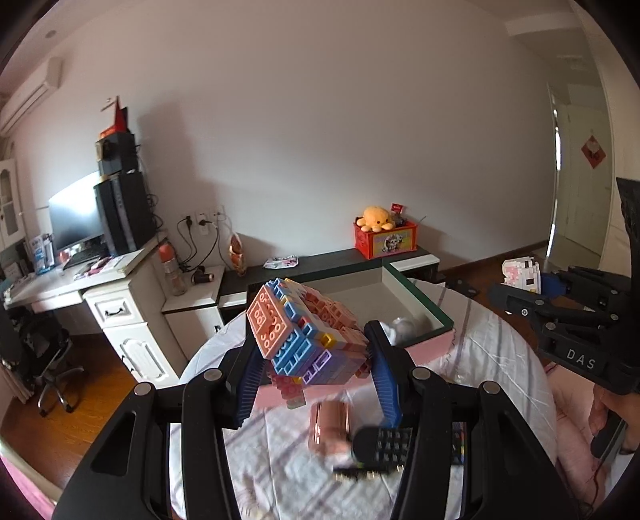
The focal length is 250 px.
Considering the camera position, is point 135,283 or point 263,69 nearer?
point 135,283

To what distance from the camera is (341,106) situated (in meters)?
1.172

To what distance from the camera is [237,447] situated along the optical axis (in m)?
0.213

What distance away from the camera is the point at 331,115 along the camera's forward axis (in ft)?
3.886

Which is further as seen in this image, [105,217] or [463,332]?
[105,217]

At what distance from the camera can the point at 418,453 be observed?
4.1 centimetres

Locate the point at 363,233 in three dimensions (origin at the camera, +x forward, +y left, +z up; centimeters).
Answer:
(130.4, -26.4, 16.2)

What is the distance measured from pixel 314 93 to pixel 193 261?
3.821ft

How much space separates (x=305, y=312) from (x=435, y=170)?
1.692m

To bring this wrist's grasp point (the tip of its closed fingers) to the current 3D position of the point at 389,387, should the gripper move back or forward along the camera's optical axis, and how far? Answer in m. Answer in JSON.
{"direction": "back", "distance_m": 0.060}

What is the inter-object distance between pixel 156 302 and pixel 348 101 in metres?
1.449

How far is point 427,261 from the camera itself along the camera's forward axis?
1.228m

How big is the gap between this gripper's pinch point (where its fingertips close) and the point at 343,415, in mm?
155

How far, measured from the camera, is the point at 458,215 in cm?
159.2

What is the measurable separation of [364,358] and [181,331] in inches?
48.14

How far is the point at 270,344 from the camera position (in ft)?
0.256

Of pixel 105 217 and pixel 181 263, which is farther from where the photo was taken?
pixel 181 263

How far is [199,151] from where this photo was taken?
1.108 meters

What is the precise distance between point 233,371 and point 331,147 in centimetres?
136.4

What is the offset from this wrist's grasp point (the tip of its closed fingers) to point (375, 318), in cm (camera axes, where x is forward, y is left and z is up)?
(27.4, -10.4, -5.9)

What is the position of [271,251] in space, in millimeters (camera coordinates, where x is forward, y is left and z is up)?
(1404, 244, 72)

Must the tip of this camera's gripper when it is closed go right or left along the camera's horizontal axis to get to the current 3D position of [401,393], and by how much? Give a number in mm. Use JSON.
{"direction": "right", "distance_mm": 28}

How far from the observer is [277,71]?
1.027m

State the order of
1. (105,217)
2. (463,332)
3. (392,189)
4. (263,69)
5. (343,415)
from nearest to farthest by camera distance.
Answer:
(343,415)
(463,332)
(105,217)
(263,69)
(392,189)

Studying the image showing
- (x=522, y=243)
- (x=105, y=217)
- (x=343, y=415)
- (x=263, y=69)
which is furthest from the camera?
(x=522, y=243)

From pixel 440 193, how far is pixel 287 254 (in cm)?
111.0

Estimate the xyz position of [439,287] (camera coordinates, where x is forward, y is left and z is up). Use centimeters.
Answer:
(46.1, -25.8, -5.0)
